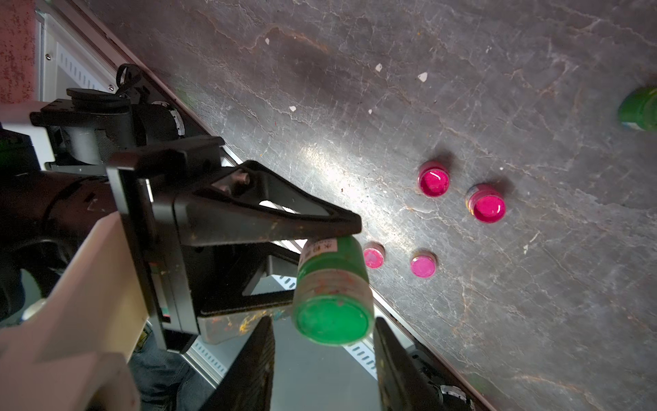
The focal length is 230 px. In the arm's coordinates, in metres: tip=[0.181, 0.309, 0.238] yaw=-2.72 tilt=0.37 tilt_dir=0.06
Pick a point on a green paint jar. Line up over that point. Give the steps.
Green paint jar: at (334, 301)
Where the gripper would land: (325, 332)
Offset right in the image ≈ 0.004 m
Offset up in the image ≈ 0.017 m
Image right, in the arm's axes = (cos(yaw), sin(yaw)) = (cos(-2.72), sin(-2.72)) = (-0.912, -0.409)
Image up, in the arm's axes = (-sin(yaw), cos(yaw)) = (0.409, -0.912)
Move = offset right · image right + offset up · image up = 0.004 · (-0.912, -0.409) + 0.017 · (0.409, -0.912) = (0.003, -0.017) m
New position = tip + move = (0.181, 0.309) + (0.003, -0.017) = (0.184, 0.292) m
Distance to move = √(0.003² + (-0.017)²) = 0.017 m
Lined up already (within 0.02 m)? 0.017 < 0.02, so yes
